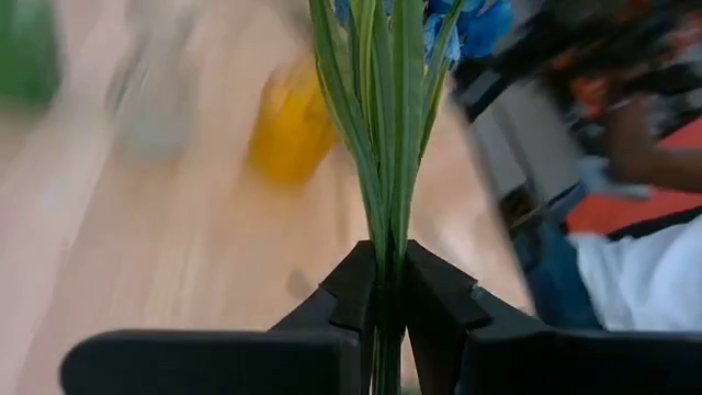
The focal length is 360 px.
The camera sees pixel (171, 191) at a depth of 10.4 in.
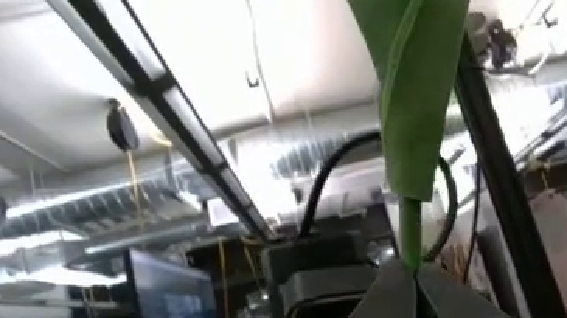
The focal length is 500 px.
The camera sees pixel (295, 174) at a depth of 184.3 in.
